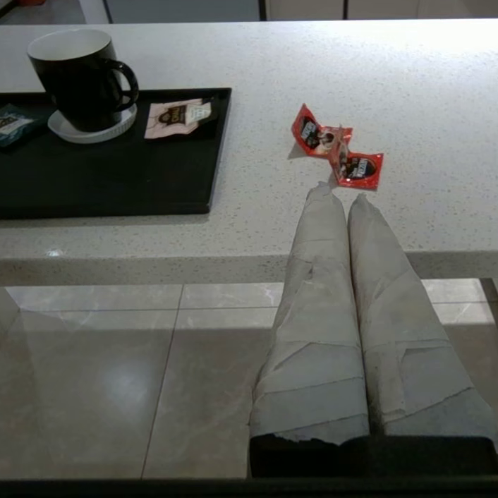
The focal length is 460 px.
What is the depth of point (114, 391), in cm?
129.3
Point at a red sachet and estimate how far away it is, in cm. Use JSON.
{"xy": [356, 167], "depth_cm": 48.3}
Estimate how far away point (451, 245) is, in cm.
40.7
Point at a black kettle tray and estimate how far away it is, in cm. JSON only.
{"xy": [130, 175], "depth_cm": 47.5}
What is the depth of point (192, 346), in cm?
138.9
